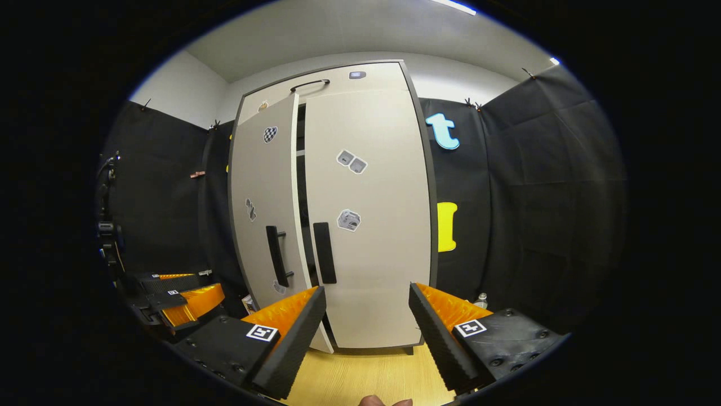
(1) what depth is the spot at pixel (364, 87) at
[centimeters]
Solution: 36.3 cm
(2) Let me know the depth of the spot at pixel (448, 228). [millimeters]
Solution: 977 mm
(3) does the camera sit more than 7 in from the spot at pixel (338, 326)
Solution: yes
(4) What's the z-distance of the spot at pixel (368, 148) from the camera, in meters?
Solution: 0.358 m
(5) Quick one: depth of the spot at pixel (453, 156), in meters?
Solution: 0.970 m
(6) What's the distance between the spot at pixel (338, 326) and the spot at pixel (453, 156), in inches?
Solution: 43.9 in
